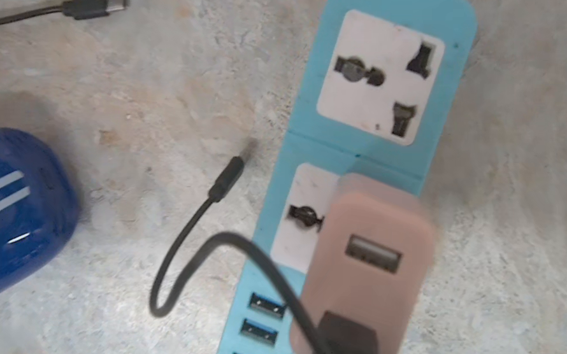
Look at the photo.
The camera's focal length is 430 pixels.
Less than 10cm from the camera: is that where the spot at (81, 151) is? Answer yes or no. No
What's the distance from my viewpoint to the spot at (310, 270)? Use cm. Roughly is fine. Approx. 11cm
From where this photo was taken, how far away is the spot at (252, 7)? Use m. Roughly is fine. Approx. 0.17m
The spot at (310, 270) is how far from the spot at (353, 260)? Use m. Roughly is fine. Approx. 0.01m
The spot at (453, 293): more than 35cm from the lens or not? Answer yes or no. No
